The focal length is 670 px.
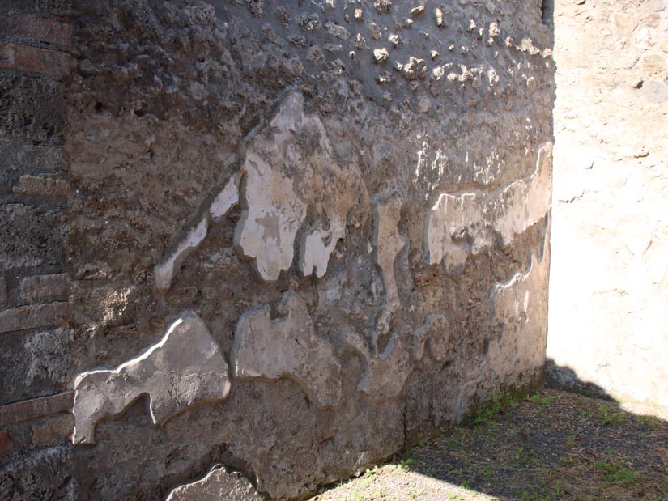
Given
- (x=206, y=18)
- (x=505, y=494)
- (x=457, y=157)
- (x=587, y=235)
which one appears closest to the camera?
(x=206, y=18)

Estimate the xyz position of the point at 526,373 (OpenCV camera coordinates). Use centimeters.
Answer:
(115, 74, 398)

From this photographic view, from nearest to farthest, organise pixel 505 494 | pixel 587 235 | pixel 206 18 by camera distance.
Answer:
1. pixel 206 18
2. pixel 505 494
3. pixel 587 235

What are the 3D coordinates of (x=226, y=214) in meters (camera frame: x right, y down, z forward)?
(-0.36, -0.12, 2.25)

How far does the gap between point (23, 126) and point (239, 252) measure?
0.84 m

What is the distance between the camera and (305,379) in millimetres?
2545

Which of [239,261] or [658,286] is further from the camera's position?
[658,286]

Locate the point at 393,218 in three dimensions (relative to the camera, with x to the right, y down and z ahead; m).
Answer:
(0.26, -0.14, 2.94)

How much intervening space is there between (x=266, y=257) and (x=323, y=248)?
0.31m

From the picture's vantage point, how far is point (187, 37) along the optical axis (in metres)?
2.16

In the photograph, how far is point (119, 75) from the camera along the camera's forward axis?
6.47 feet

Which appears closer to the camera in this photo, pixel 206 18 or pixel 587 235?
pixel 206 18

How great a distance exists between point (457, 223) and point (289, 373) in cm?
129

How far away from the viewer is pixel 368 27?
2.87m

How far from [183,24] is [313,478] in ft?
5.68

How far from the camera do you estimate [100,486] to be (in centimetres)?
197

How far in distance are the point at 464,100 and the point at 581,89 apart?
1033 mm

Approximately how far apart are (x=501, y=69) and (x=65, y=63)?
8.52 ft

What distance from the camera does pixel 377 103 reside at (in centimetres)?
288

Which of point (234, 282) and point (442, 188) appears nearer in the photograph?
point (234, 282)

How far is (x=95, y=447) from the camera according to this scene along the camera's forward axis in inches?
76.4

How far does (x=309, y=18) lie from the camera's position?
2611mm

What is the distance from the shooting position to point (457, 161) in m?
3.33
